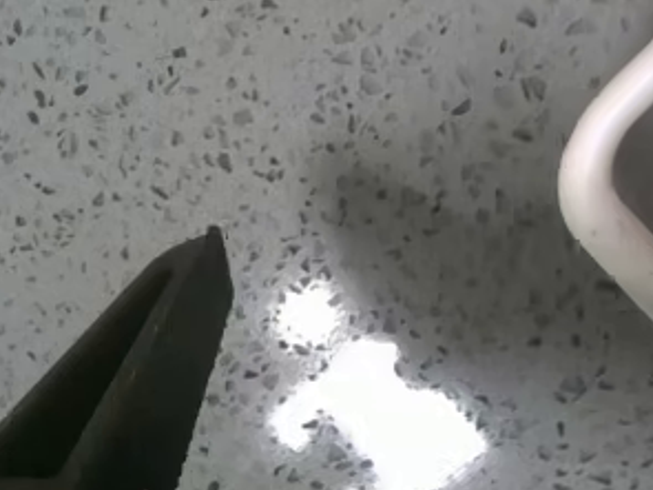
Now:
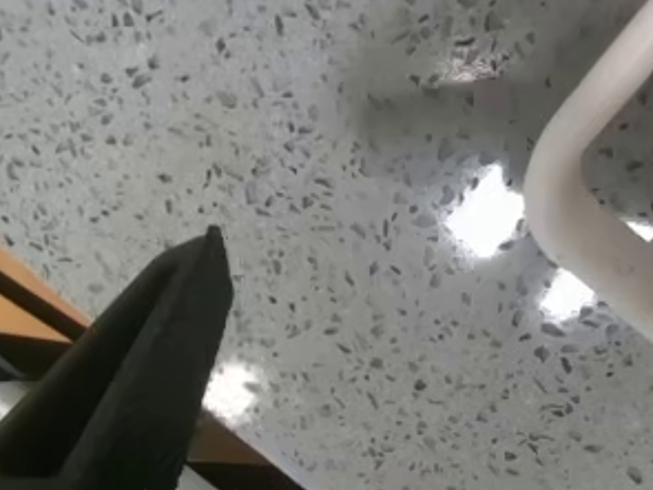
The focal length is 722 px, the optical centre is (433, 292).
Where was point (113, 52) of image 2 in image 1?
out of view
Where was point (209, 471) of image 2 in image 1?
out of view
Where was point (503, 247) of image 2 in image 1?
out of view
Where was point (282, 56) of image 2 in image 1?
out of view
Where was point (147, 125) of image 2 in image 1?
out of view
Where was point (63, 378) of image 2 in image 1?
on the gripper
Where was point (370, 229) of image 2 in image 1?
out of view
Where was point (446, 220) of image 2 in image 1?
out of view
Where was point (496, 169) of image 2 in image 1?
out of view
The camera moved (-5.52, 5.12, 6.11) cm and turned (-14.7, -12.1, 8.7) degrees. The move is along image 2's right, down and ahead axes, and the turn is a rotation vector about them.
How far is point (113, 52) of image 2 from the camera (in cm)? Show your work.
In image 1: out of view, so can't triangulate
Depth by eye ~ 16.7 cm
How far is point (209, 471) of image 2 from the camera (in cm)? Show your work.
In image 1: out of view, so can't triangulate
Depth by eye ~ 30.5 cm
